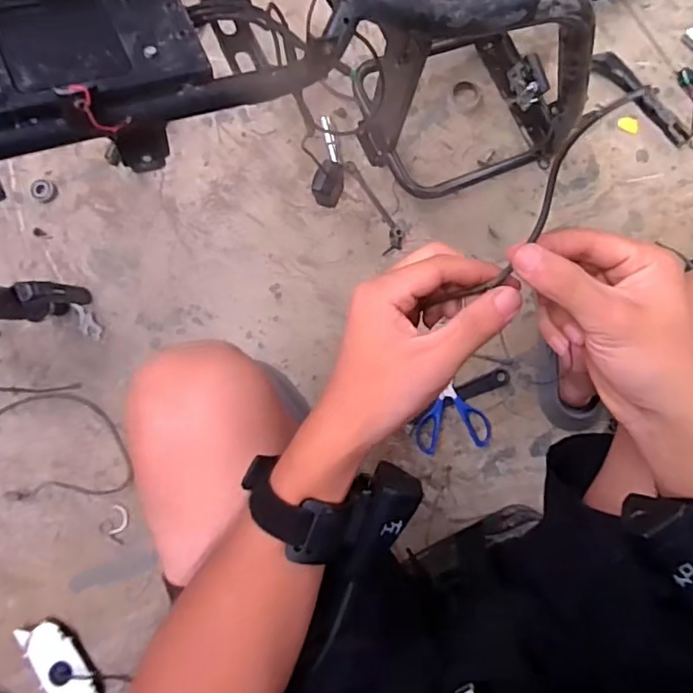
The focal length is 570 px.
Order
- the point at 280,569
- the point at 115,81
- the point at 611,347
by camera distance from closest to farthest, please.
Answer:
the point at 611,347 < the point at 115,81 < the point at 280,569

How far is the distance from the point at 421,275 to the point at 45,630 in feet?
2.508

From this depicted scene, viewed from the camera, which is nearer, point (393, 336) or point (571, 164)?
point (393, 336)

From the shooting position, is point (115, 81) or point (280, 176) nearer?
point (115, 81)

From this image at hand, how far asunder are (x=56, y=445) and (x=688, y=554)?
0.808 metres

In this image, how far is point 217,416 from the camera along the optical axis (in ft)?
1.240

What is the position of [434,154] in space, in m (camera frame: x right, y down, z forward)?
(0.135, -0.292, 0.826)

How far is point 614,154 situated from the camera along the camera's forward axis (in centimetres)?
82.0

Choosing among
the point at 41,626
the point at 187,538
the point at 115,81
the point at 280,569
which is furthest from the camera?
the point at 41,626

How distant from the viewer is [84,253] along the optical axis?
33.60 inches

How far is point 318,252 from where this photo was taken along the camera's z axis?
83.1cm

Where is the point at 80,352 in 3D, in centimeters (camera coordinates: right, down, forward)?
(-37.2, 0.4, 85.1)

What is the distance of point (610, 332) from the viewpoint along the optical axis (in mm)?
275

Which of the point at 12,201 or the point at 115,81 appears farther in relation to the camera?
the point at 12,201

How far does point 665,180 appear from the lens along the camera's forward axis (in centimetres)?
81.4

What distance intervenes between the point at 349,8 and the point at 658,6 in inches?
30.06

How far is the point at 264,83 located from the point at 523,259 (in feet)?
0.637

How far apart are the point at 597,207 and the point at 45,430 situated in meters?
0.865

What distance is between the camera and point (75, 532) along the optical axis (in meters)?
0.831

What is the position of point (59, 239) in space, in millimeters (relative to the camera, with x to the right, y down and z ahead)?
(-414, -161, 863)

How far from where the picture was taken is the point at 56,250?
2.824ft

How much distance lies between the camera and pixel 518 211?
0.821 meters

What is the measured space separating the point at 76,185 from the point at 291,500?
73.6 cm
